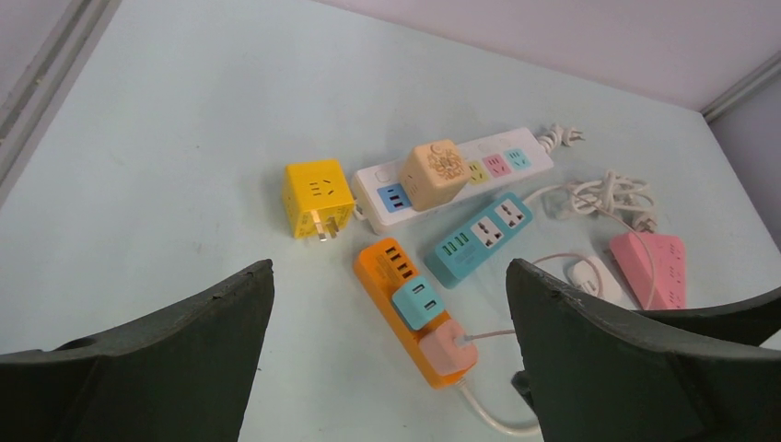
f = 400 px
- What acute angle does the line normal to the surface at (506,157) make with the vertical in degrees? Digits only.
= 0
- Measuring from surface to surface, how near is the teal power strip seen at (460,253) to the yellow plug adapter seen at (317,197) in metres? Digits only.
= 0.10
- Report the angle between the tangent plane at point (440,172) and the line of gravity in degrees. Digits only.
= 86
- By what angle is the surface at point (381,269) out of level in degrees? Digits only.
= 1
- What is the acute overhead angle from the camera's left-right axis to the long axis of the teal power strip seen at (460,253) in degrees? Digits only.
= 41
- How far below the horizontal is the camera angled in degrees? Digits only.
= 56
